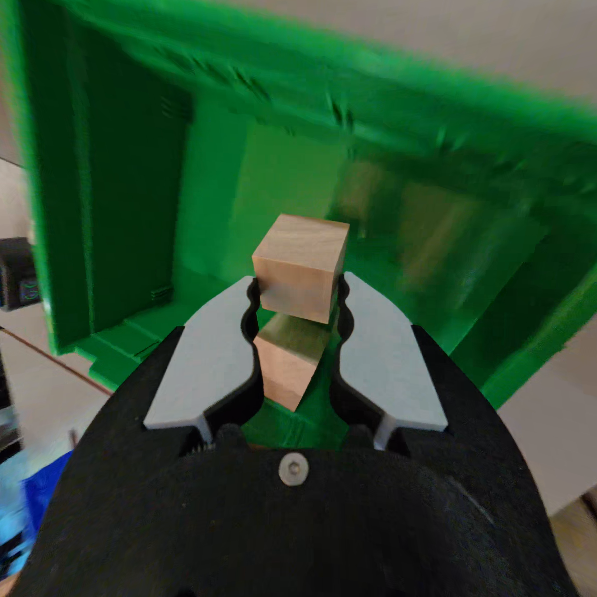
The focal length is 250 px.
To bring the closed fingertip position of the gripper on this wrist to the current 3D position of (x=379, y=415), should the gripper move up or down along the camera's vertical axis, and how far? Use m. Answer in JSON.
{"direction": "down", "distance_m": 0.040}

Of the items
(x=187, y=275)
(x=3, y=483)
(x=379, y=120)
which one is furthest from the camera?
(x=3, y=483)

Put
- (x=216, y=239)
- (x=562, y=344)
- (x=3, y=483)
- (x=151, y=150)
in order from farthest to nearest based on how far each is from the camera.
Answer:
(x=3, y=483) > (x=216, y=239) > (x=151, y=150) > (x=562, y=344)

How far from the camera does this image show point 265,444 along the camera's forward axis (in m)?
0.18

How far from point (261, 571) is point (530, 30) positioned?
0.24 m

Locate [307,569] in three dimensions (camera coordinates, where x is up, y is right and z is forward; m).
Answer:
(-0.041, 0.001, 0.038)

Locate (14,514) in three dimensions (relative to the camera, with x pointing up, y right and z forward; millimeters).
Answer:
(-2831, -3724, 3284)

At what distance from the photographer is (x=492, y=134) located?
0.08 meters

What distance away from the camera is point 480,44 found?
137 millimetres

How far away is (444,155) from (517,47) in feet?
0.29

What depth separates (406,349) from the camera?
0.08 metres

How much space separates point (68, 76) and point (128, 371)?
181 mm

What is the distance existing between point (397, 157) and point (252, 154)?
109mm

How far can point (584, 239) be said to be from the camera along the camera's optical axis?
0.420 feet

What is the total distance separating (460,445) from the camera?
57mm

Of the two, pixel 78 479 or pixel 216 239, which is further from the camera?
pixel 216 239

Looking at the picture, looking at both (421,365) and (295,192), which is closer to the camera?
(421,365)

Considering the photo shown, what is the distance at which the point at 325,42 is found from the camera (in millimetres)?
76

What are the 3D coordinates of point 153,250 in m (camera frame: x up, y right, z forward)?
(0.042, -0.129, 0.223)

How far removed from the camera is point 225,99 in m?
0.16

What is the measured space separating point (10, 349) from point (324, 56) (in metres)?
0.64

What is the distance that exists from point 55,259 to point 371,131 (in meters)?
0.20

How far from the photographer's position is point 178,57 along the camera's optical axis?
122 millimetres

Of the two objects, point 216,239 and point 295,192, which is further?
point 216,239

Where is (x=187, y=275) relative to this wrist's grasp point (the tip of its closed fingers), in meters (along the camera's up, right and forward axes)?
(0.013, -0.111, 0.107)

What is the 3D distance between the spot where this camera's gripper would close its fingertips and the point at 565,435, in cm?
24.3

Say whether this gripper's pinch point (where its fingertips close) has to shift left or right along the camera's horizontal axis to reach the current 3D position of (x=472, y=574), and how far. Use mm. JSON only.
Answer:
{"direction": "right", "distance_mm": 27}
